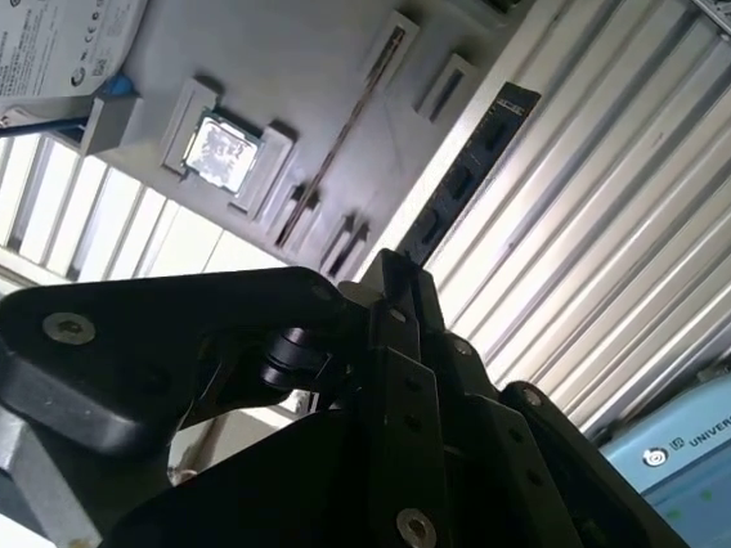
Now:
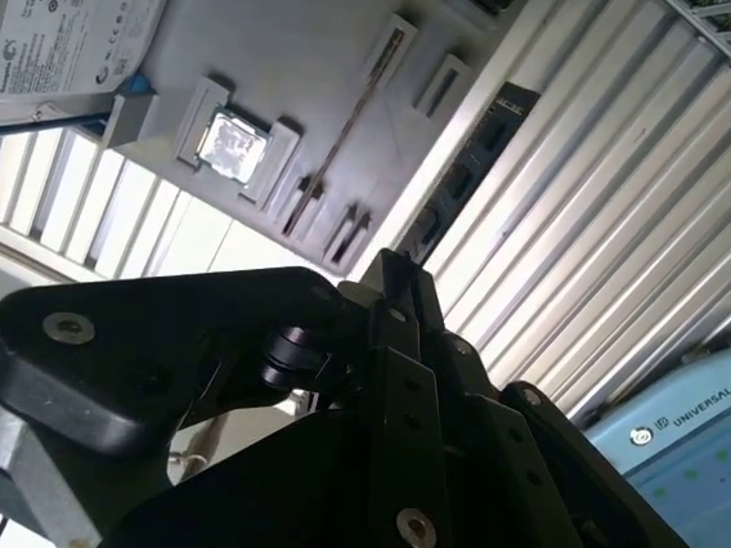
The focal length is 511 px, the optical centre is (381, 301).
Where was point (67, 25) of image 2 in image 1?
[33, 21]
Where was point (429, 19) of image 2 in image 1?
[432, 17]
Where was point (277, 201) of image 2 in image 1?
[270, 211]
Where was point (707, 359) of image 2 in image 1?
[724, 377]
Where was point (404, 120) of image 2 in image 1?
[405, 123]
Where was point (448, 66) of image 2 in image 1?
[453, 66]
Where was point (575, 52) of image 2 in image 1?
[589, 51]
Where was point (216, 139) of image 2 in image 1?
[204, 145]
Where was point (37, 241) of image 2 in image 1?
[16, 252]
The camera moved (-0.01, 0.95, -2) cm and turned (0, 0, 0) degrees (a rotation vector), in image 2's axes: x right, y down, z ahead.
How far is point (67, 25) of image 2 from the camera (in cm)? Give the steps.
Match in image 1: (33, 21)
Lens distortion: small
With the camera's turn undone = (33, 21) rotated by (0, 0, 0) degrees = (33, 21)
Disparity in x = 33 − 67 = -34 px
Pixels from centre = 33 − 381 = -348 px
Depth = (focal length × move right − pixels from centre × move ahead) ÷ disparity = (511 × (-0.01) − (-348) × (-2)) ÷ (-34) = (-5.11 − 696) ÷ (-34) = -701.11 ÷ (-34) = 20.6 cm
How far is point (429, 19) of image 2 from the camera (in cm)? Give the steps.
Match in image 1: (432, 17)
Lens distortion: small
With the camera's turn undone = (432, 17) rotated by (0, 0, 0) degrees = (432, 17)
Disparity in x = 432 − 429 = 3 px, too small to triangulate
Depth by eye ≈ 28.3 cm
